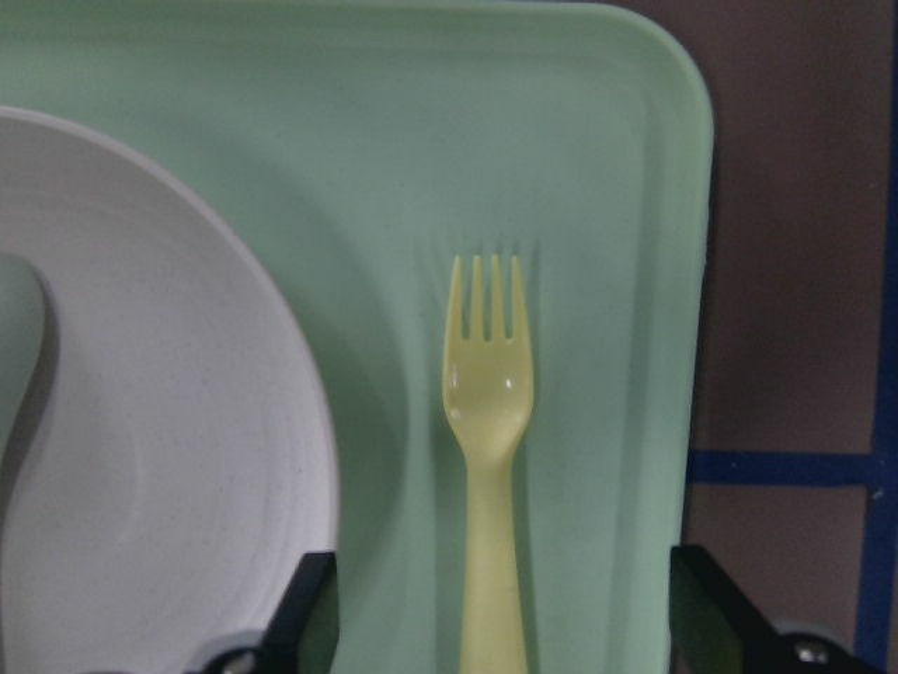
(1) The plate at (173, 492), left of the hand or right of it?
Solution: Left
(2) The fork - up or down from the gripper axis in the wrist image?
Solution: Up
(3) Project the fingertip-to-fork vector onto the approach axis: how long is it? A rough figure will do.
Solution: 3 centimetres
